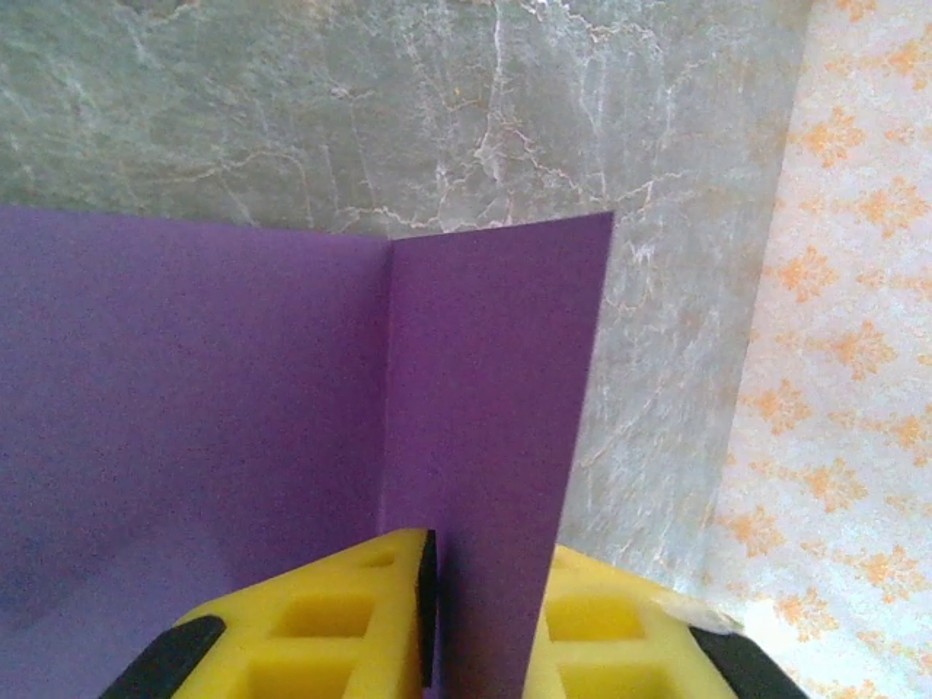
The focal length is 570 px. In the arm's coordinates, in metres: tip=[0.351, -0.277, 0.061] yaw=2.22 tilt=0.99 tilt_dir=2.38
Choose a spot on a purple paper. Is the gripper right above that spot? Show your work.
Purple paper: at (198, 408)
Spot straight below the gripper: (296, 489)
Error right in the image: about -0.016 m
Error up in the image: about 0.023 m
Image right, in the arm's axes = (cos(yaw), sin(yaw)) = (cos(2.22), sin(2.22)) = (-0.605, 0.797)
Image up, in the arm's axes = (-sin(yaw), cos(yaw)) = (-0.797, -0.605)
Move = error right * image right + error up * image up = -0.016 * (-0.605, 0.797) + 0.023 * (-0.797, -0.605) = (-0.009, -0.027) m
Goal = tip + move = (0.351, -0.277) + (-0.009, -0.027) = (0.342, -0.304) m
Length of the move = sqrt((-0.009)^2 + (-0.027)^2) = 0.028 m
Lined up (within 0.02 m)? 0.028 >= 0.02, so no
